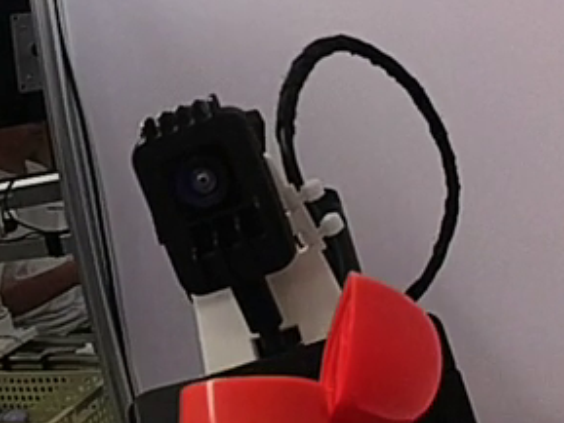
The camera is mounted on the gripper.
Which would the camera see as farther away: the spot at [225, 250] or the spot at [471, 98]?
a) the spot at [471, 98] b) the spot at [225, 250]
a) the spot at [471, 98]
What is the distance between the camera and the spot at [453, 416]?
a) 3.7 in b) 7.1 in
b) 7.1 in
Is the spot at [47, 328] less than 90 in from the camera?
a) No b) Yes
b) Yes
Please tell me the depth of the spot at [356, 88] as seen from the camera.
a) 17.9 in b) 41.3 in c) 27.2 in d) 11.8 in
c) 27.2 in
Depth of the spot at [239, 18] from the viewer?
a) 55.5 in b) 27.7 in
b) 27.7 in
